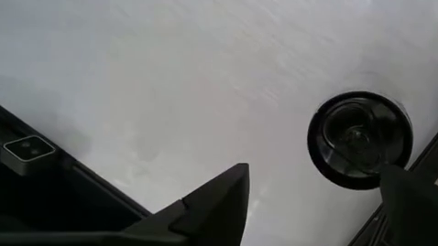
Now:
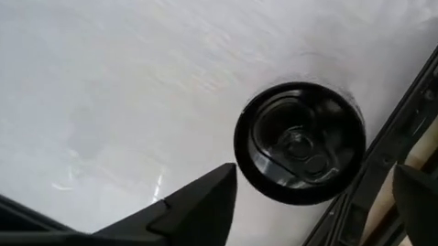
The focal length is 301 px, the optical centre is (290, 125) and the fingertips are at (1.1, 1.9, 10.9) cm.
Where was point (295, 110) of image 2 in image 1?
[357, 113]
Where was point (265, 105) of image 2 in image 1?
[334, 108]
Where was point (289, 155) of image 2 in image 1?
[349, 148]
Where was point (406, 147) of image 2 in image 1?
out of view
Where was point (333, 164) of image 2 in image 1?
[384, 157]
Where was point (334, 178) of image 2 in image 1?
[385, 168]
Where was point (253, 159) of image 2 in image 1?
[320, 150]
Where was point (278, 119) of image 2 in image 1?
[343, 119]
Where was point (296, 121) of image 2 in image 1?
[358, 121]
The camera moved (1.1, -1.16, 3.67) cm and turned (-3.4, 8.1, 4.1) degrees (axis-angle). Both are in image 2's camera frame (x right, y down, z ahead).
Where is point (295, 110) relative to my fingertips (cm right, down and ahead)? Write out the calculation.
Match in image 1: (357, 113)
Lens distortion: small
Corrected for the turn = (357, 113) rotated by (3.4, -8.1, -4.1) degrees = (312, 92)
Disparity in y = 92 - 110 = -18 px
Pixels from centre = 92 - 125 = -33 px
Depth = (focal length * move down - pixels from centre * move ahead) / disparity = (301 * (-1.16) - (-33) * 3.67) / (-18) = (-349.16 - (-121.11)) / (-18) = -228.05 / (-18) = 12.7 cm
Right of the camera = (x - centre x) * depth / focal length = (295 - 290) * 12.7 / 301 = 0.2 cm
Down from the camera = (y - centre y) * depth / focal length = (110 - 125) * 12.7 / 301 = -0.6 cm
From the fingertips = (right, down, depth) - fingertips = (0.2, -0.6, 12.7) - (1.1, 1.9, 10.9) = (-0.9, -2.5, 1.8) cm
Between the fingers? no
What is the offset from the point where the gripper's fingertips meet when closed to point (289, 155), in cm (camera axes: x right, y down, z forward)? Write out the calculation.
Match in image 1: (349, 148)
Lens distortion: small
Corrected for the turn = (349, 148) rotated by (3.4, -8.1, -4.1) degrees = (306, 127)
Disparity in y = 127 - 155 = -28 px
Pixels from centre = 127 - 125 = 2 px
Depth = (focal length * move down - pixels from centre * move ahead) / disparity = (301 * (-1.16) - 2 * 3.67) / (-28) = (-349.16 - 7.34) / (-28) = -356.5 / (-28) = 12.7 cm
Right of the camera = (x - centre x) * depth / focal length = (289 - 290) * 12.7 / 301 = 0.0 cm
Down from the camera = (y - centre y) * depth / focal length = (155 - 125) * 12.7 / 301 = 1.3 cm
From the fingertips = (right, down, depth) - fingertips = (0.0, 1.3, 12.7) - (1.1, 1.9, 10.9) = (-1.1, -0.6, 1.8) cm
Between the fingers? no
